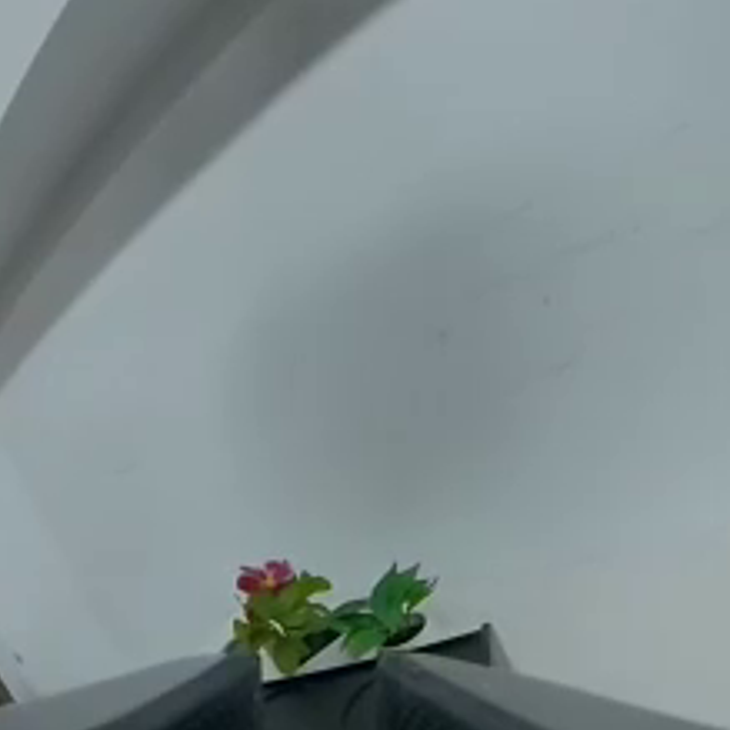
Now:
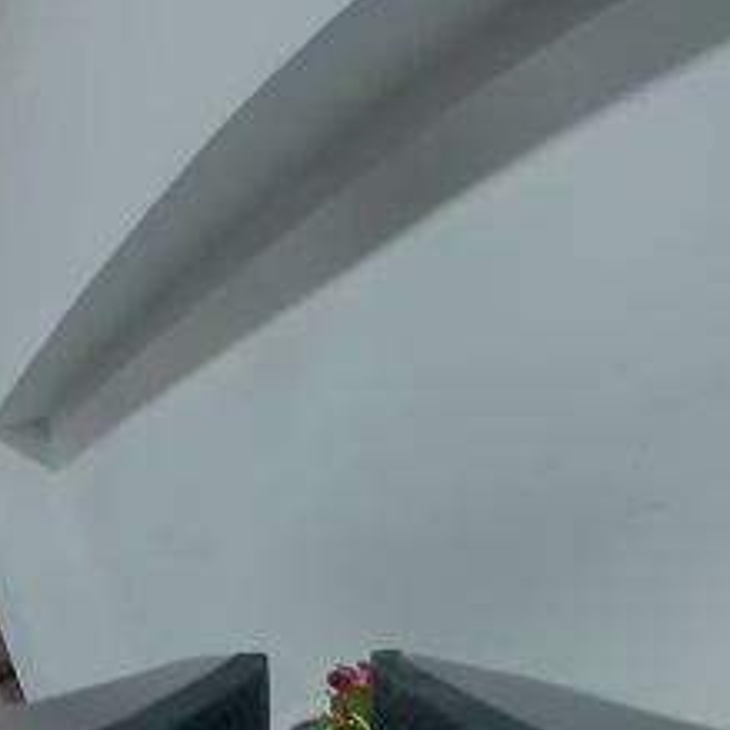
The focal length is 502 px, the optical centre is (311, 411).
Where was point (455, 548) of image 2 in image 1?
[367, 434]
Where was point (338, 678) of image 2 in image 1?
[247, 581]
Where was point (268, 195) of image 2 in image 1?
[137, 84]
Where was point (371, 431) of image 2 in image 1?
[268, 321]
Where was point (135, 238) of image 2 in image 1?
[0, 149]
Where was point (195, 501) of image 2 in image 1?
[109, 425]
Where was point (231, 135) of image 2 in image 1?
[79, 17]
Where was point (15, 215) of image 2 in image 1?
out of view
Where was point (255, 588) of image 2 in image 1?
[180, 506]
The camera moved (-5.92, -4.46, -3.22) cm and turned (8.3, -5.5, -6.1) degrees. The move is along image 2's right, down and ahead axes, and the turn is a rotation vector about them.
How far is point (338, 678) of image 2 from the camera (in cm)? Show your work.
In image 1: (247, 581)
Lens distortion: too large to triangulate
Depth by eye ≈ 46.9 cm
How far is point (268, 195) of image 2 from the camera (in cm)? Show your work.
In image 1: (137, 84)
Lens distortion: too large to triangulate
Depth by eye ≈ 62.1 cm
